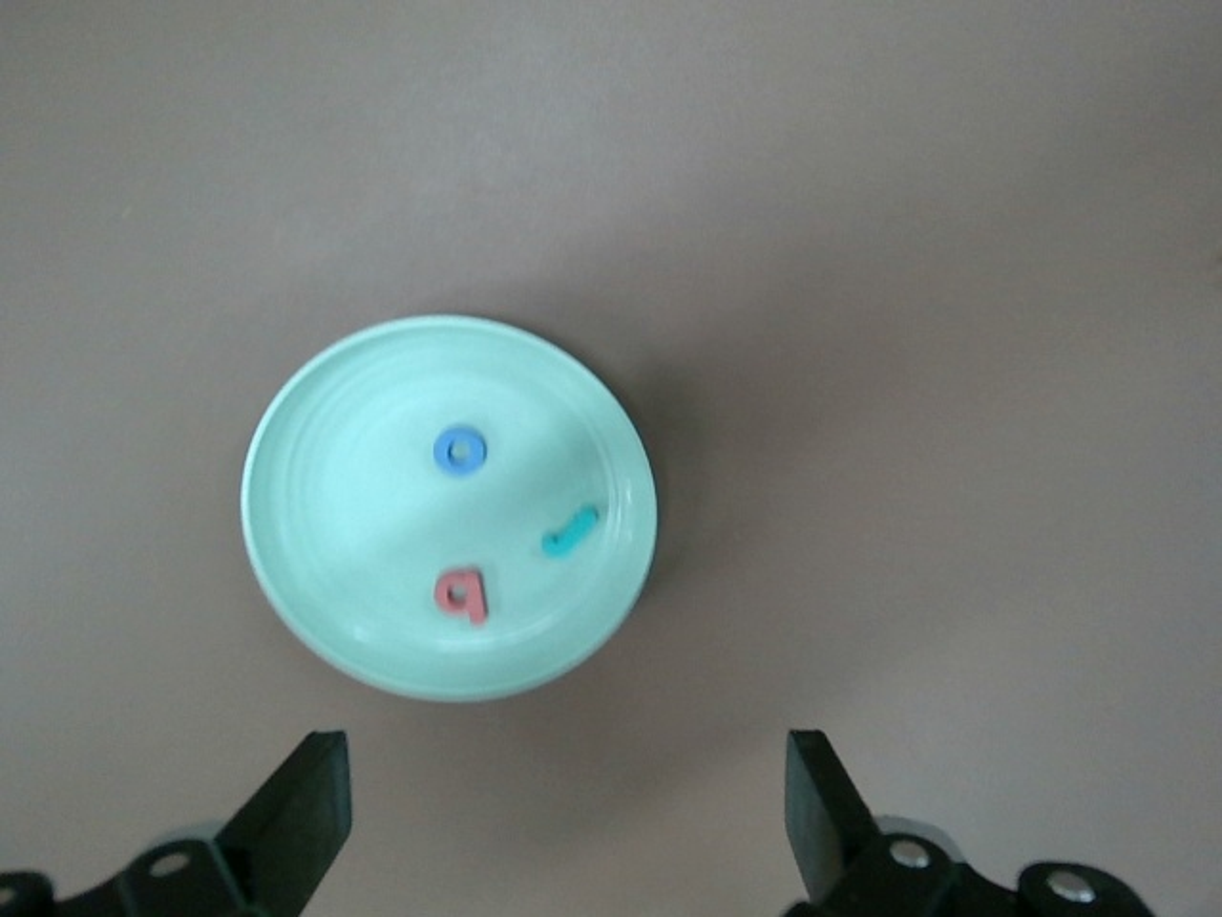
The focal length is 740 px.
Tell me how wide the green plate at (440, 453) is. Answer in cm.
~19.9 centimeters
